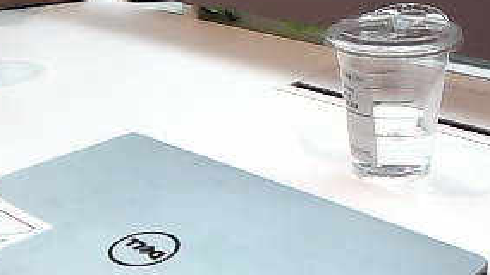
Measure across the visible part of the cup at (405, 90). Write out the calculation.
Real span ≈ 12.4 cm
Edges: (387, 8), (424, 174)
Apparent span = sqrt((424 - 387)^2 + (174 - 8)^2) = 170 px
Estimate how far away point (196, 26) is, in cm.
100.7
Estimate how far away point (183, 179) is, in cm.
53.1
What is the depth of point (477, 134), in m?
0.649
